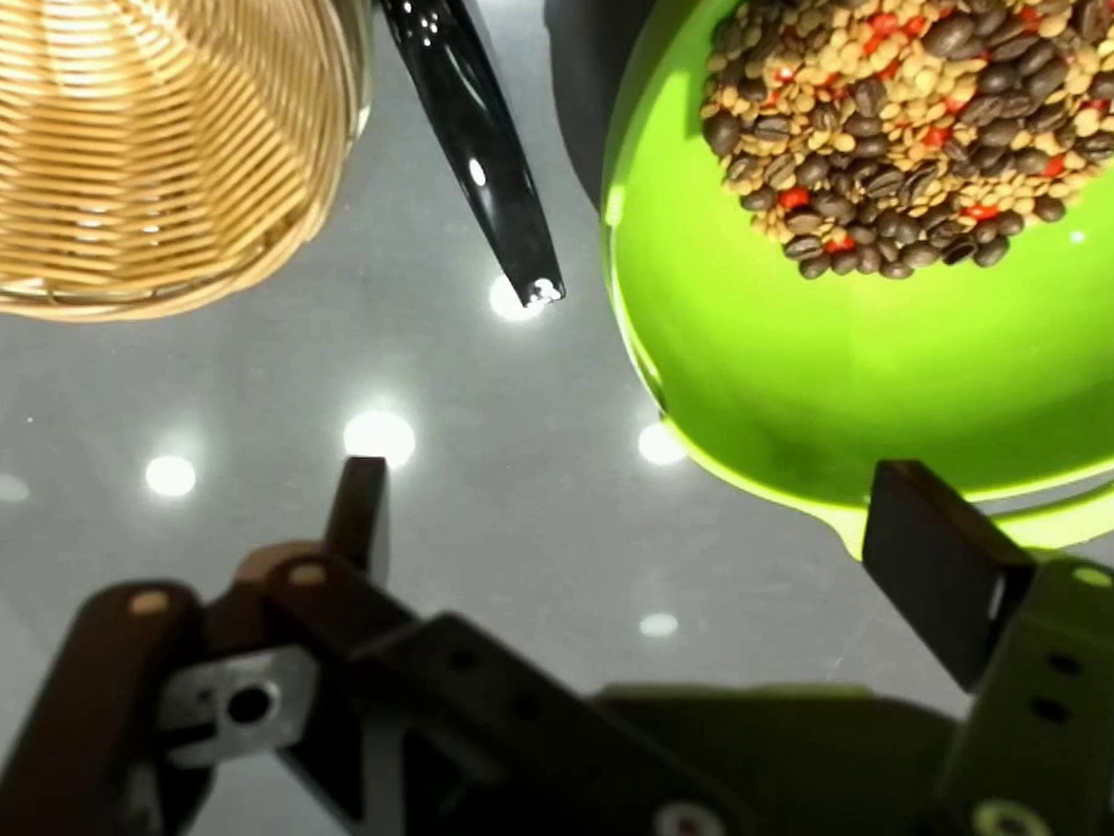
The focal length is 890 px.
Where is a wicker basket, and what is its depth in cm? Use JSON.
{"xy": [46, 134], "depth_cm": 25.7}
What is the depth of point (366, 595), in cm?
11.0
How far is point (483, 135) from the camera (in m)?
0.270
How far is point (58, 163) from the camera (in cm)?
25.6
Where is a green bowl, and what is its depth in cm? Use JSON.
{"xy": [1041, 371], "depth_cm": 26.9}
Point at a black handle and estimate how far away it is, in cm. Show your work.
Position in the image: (484, 162)
Edges: (439, 138), (510, 114)
Apparent span = √((510 - 439)² + (138 - 114)²) = 75 px
True span ≈ 2.3 cm
Distance = focal length · true span / apparent span = 890 · 2.3 / 75 = 27.3 cm
